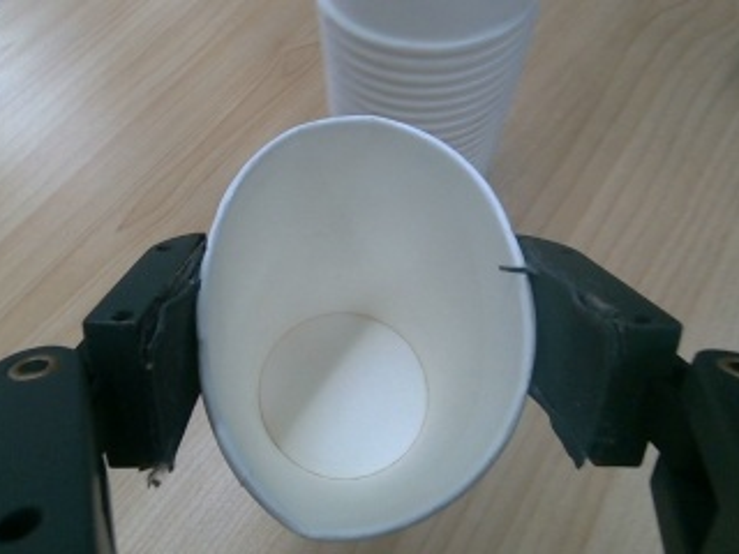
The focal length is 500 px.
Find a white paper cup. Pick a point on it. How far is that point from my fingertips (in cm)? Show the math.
Where the fingertips would meet: at (372, 286), depth ≈ 11.2 cm
White paper cup: at (366, 326), depth ≈ 16.0 cm
Forward = object depth - fingertip depth = 16.0 - 11.2 = 4.8 cm
Right of the fingertips ≈ 0.2 cm
Down from the fingertips ≈ 1.4 cm
Straight-line distance = √(forward² + right² + down²) = √(4.8² + 0.2² + 1.4²) = 5.0 cm
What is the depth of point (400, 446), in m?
0.135
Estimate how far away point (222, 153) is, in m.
0.261
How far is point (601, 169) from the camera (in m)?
0.236
